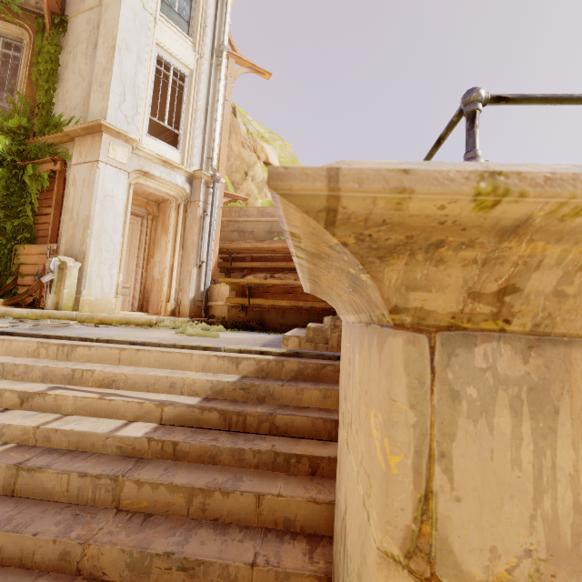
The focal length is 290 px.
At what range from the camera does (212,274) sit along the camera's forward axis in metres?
9.84

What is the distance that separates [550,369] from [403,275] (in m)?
0.38

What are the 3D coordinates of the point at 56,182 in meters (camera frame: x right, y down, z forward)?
(-6.04, -2.80, 7.50)

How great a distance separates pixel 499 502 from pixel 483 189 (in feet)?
2.05

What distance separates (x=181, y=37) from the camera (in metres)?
9.11

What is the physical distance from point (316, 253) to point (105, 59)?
10.1 meters

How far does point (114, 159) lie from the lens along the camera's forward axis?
7.14 meters

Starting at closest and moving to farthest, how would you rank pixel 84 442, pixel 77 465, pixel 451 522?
pixel 451 522 < pixel 77 465 < pixel 84 442

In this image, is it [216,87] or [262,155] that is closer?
[216,87]

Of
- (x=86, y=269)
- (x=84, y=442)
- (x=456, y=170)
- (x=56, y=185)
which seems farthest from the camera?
(x=56, y=185)

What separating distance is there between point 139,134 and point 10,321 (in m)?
5.63

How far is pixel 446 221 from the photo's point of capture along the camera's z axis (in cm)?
46

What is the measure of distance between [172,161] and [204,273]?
11.0ft

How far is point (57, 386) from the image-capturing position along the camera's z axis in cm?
297

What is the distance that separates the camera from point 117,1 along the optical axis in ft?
24.7

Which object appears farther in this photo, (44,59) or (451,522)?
(44,59)

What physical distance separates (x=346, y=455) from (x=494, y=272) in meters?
1.08

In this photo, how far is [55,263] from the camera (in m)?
6.41

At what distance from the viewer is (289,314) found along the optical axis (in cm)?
716

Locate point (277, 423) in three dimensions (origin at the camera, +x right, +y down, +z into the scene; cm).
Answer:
(-11, 115, 253)

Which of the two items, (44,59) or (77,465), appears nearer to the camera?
(77,465)

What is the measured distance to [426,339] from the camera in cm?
64

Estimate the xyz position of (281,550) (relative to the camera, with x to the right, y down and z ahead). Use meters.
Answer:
(-0.06, 1.54, 1.73)
